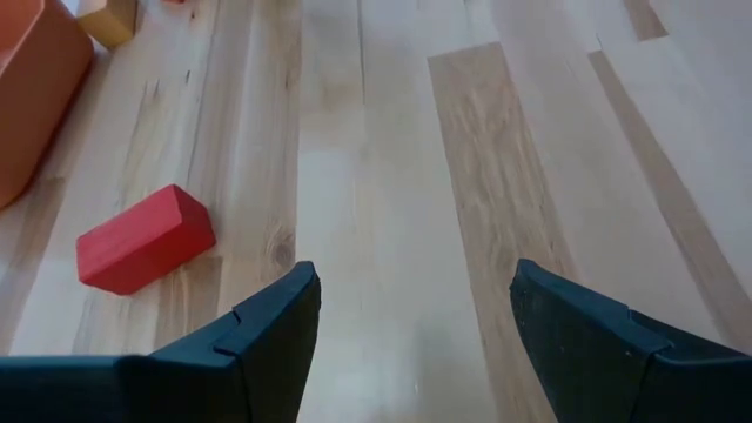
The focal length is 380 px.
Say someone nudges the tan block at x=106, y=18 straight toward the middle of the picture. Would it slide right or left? Right.
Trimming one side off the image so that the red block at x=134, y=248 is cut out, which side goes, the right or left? Left.
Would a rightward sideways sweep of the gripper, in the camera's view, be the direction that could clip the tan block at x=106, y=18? No.
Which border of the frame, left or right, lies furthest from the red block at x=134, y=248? Right.
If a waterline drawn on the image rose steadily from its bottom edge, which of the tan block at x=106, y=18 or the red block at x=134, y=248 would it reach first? The red block.
